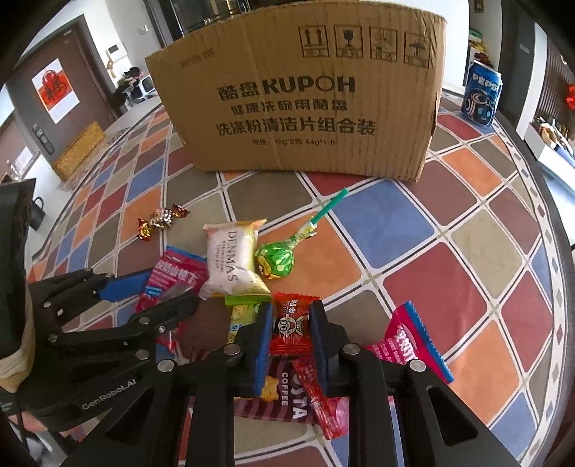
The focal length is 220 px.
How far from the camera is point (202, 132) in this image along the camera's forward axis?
0.173 metres

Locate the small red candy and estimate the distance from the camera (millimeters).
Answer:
[291, 323], 114 millimeters

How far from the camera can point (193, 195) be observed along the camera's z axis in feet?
0.709

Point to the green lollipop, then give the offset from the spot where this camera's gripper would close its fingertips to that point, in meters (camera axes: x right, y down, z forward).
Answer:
(275, 260), offset (-0.010, -0.028, 0.008)

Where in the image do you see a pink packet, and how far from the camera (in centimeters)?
(406, 341), 9.5 centimeters

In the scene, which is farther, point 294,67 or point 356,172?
point 356,172

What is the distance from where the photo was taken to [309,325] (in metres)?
0.113

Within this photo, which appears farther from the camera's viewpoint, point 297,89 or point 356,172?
point 356,172

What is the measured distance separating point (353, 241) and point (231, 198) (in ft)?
0.391

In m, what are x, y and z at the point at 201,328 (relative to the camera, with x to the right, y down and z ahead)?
(-0.064, 0.058, 0.142)

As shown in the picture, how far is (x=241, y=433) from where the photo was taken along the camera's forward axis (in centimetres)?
10.0

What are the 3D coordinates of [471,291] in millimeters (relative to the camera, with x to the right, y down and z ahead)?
(131, 32, 119)

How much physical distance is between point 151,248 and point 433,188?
27.8 centimetres

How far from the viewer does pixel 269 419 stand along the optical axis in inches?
3.89

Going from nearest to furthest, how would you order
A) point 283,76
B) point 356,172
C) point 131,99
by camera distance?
point 283,76 → point 356,172 → point 131,99

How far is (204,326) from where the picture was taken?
143 mm

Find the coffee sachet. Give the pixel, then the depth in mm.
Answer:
[288,395], 105 mm

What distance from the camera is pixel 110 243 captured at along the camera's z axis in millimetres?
211

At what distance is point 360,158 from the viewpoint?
6.53 inches

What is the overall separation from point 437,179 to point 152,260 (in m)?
0.286

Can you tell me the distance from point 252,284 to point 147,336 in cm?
7.1
